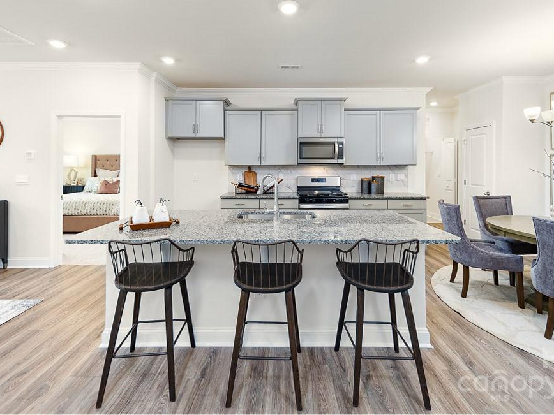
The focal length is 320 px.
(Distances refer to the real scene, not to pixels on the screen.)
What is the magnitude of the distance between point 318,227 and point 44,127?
3.94 m

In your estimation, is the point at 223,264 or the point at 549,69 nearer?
the point at 223,264

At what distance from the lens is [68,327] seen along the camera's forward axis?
2.54m

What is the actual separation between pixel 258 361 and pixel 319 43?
299cm

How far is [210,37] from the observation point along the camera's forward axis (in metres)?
3.24

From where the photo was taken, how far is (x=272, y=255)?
2.12 metres

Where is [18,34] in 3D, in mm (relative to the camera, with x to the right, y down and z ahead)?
(-2512, -1690, 3271)

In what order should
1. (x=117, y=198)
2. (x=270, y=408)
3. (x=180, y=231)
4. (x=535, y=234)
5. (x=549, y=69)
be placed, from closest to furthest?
1. (x=270, y=408)
2. (x=180, y=231)
3. (x=535, y=234)
4. (x=549, y=69)
5. (x=117, y=198)

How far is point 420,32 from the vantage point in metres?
2.99

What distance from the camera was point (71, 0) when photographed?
2.61 m

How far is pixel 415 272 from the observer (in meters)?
2.08

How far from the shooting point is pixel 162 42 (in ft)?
11.1

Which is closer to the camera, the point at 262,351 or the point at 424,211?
the point at 262,351

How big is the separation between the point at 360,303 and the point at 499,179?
4104 mm

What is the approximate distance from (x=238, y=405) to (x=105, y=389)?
73 centimetres

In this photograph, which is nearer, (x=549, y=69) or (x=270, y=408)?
(x=270, y=408)

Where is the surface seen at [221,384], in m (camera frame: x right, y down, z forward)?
(-0.30, 0.99, 1.81)

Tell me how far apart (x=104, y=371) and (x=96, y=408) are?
0.64ft

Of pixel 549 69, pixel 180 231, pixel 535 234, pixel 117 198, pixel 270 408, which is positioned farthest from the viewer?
pixel 117 198

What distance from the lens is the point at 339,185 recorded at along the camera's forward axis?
16.2ft

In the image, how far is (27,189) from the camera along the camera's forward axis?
4163 mm

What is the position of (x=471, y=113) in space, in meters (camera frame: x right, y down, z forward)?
(3.18, -1.54, 5.06)

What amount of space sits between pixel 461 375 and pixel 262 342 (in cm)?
124
